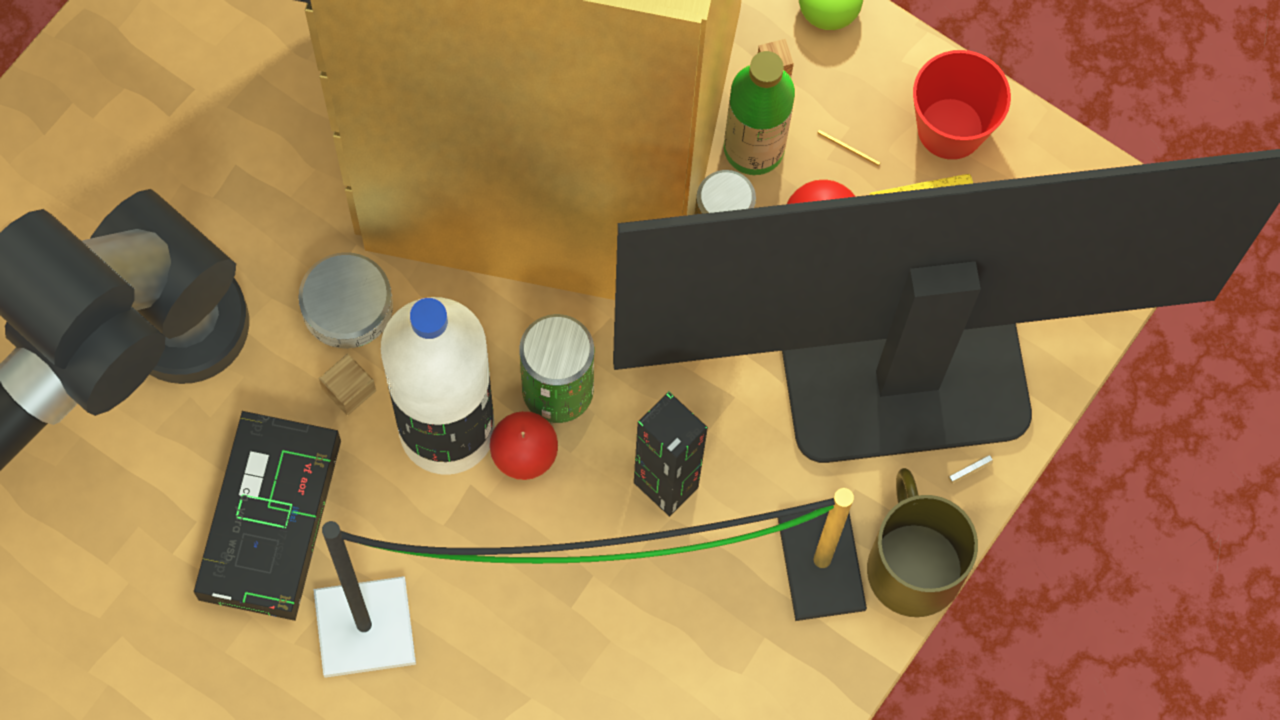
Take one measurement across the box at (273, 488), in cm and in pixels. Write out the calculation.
True span ≈ 17.6 cm
Opposite edges: (243, 609), (291, 421)
Span in the image = √((291 − 243)² + (609 − 421)²) = 194 px
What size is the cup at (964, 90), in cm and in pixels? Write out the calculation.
True span ≈ 9.9 cm
Opposite edges: (920, 138), (992, 62)
Span in the image = √((992 − 920)² + (138 − 62)²) = 105 px
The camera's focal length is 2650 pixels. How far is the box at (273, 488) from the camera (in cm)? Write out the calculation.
Distance = focal length × true span / span in the image = 2650 × 17.6 / 194 = 240.4 cm
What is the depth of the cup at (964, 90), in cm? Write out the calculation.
Distance = focal length × true span / span in the image = 2650 × 9.9 / 105 = 249.9 cm
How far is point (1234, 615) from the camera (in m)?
3.33
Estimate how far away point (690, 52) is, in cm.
193.7
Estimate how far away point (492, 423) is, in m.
2.39
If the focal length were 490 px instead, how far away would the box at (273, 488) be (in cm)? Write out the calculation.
Distance = focal length × true span / span in the image = 490 × 17.6 / 194 = 44.5 cm
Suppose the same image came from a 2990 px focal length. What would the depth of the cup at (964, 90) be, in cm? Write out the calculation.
Distance = focal length × true span / span in the image = 2990 × 9.9 / 105 = 281.9 cm
